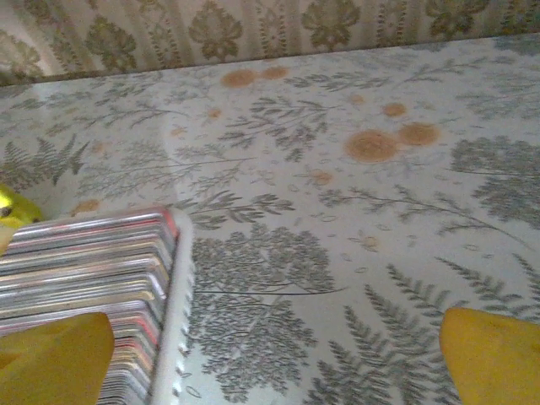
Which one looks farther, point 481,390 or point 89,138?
point 89,138

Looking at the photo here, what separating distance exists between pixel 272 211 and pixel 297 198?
2.1 cm

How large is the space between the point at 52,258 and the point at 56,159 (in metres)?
0.194

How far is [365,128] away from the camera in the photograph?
28.2cm

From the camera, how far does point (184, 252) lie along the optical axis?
0.555ft

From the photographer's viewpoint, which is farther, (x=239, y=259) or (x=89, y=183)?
(x=89, y=183)

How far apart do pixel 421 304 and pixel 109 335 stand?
154 mm

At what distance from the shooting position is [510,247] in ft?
0.633

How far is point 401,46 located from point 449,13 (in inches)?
2.72

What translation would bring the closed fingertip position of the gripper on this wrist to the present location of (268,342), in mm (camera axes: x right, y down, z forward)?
(-3, 39, 82)

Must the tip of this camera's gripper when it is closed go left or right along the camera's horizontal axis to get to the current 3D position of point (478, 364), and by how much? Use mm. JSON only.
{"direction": "right", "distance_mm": 48}

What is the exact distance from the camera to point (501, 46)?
1.122ft

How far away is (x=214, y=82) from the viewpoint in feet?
1.212

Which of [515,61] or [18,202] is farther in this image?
[515,61]

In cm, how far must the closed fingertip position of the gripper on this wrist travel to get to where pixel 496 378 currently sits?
5.3

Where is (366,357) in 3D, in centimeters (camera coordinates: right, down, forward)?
(4.7, 7.8, 16.4)

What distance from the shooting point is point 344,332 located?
17.4 centimetres

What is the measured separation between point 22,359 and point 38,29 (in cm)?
49.8

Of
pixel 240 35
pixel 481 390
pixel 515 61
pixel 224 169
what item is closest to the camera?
pixel 481 390

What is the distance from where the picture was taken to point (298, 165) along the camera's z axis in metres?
0.262

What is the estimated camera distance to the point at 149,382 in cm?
12.6

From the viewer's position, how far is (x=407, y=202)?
0.739 ft

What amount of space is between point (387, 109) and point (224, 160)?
15.4cm

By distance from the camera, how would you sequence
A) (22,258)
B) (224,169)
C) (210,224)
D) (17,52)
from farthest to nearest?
(17,52)
(224,169)
(210,224)
(22,258)

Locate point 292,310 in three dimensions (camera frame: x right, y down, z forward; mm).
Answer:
(11, 61, 186)

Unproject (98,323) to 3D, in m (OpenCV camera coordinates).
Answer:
(-0.047, 0.033, 0.088)

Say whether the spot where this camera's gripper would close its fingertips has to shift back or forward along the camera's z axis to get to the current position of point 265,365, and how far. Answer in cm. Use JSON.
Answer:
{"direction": "forward", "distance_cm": 7.5}
